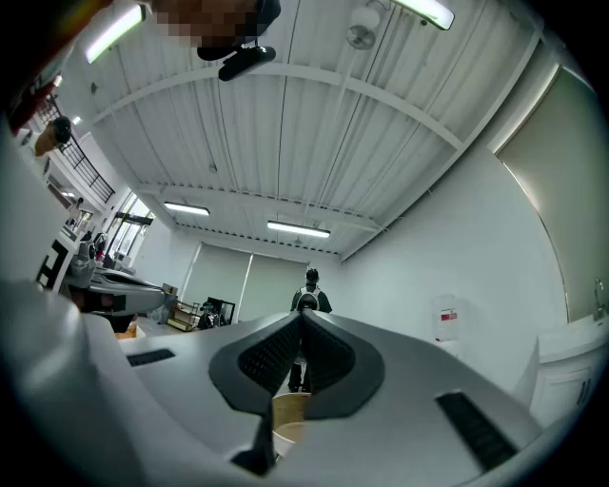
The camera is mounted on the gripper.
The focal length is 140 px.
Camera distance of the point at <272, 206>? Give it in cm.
Approximately 251.0 centimeters.
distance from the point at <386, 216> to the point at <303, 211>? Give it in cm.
Approximately 154.6 centimeters.
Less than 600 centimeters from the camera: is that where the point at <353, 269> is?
Yes.
